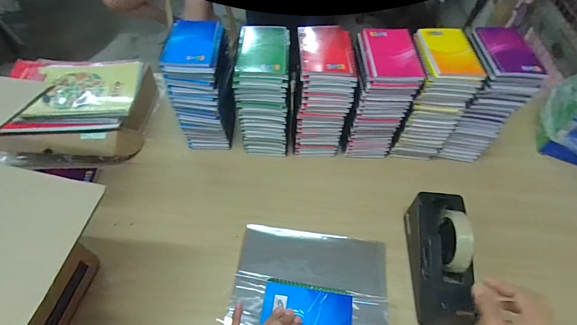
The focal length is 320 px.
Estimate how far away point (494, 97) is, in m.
0.595
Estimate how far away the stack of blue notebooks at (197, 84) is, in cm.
63.9
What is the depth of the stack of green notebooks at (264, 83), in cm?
65.1
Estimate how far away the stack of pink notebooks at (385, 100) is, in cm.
63.1
